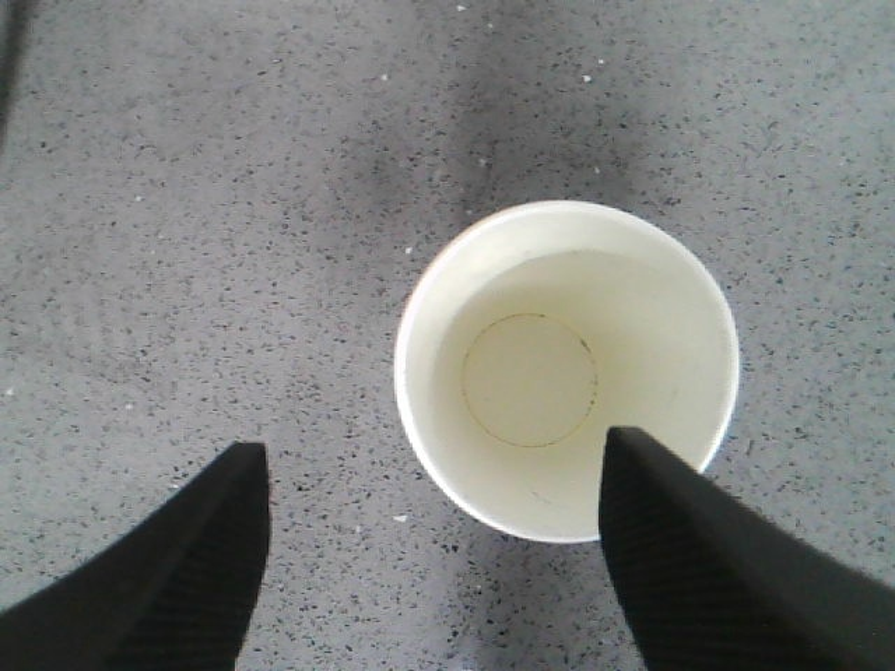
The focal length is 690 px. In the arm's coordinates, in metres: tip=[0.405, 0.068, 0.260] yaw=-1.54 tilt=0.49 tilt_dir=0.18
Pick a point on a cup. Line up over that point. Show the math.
Cup: pixel (564, 322)
Spot straight below the gripper: (448, 440)
Error right in the picture ~ 0.047 m
Error up in the picture ~ 0.043 m
Picture right, in the arm's axes = (cos(yaw), sin(yaw)) = (cos(-1.54), sin(-1.54)) = (0.031, -1.000)
Picture up, in the arm's axes = (-sin(yaw), cos(yaw)) = (1.000, 0.031)
Move = error right * picture right + error up * picture up = 0.047 * (0.031, -1.000) + 0.043 * (1.000, 0.031) = (0.044, -0.046) m
Target = tip + move = (0.405, 0.068) + (0.044, -0.046) = (0.449, 0.022) m
Length of the move = sqrt(0.044**2 + (-0.046)**2) = 0.064 m
Already lined up (within 0.02 m)? 0.064 >= 0.02, so no
